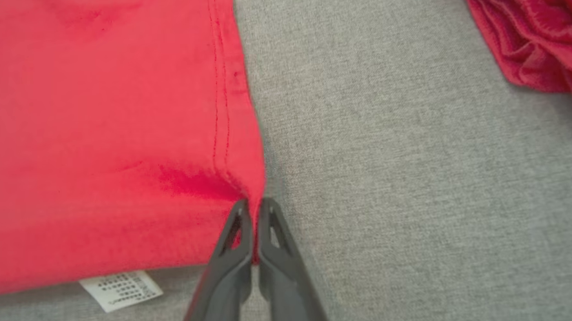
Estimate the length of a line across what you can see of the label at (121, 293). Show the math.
Physical span: about 1.6 cm
Endpoints: (118, 274), (124, 308)
Span in pixels = sqrt((124 - 118)^2 + (308 - 274)^2) = 35 px
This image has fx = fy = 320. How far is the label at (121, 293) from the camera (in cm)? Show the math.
Distance from the camera = focal length * physical span / span in pixels = 320 * 1.6 / 35 = 14.6 cm
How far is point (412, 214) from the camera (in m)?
0.14
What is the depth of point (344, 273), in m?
0.14
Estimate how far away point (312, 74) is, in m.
0.18
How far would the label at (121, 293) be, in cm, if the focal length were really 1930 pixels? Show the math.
Distance from the camera = focal length * physical span / span in pixels = 1930 * 1.6 / 35 = 88.2 cm
